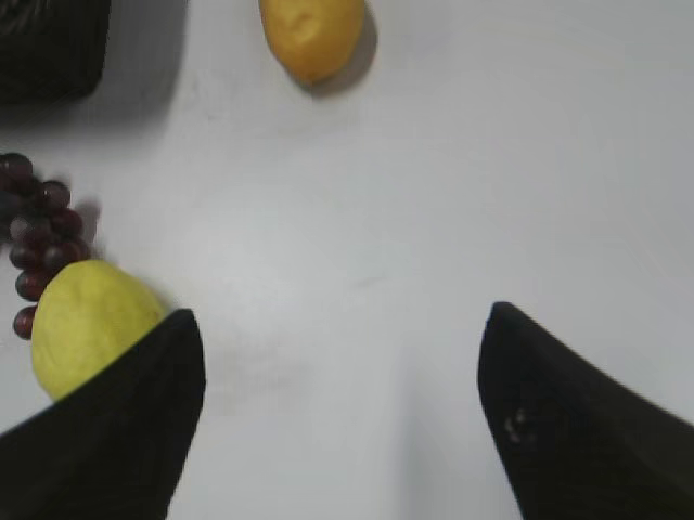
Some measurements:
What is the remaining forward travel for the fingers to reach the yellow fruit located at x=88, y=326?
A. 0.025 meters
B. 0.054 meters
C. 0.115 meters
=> C. 0.115 meters
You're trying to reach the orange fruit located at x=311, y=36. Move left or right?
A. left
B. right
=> A. left
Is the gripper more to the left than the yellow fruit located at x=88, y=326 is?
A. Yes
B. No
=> B. No
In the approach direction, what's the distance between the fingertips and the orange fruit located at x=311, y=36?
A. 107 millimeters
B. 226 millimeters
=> B. 226 millimeters
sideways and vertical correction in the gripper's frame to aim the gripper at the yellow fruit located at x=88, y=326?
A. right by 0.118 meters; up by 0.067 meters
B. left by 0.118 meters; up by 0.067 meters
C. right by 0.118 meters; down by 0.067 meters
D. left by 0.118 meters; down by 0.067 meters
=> D. left by 0.118 meters; down by 0.067 meters
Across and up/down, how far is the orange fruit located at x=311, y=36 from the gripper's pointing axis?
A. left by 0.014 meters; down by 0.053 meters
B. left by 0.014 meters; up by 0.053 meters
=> B. left by 0.014 meters; up by 0.053 meters
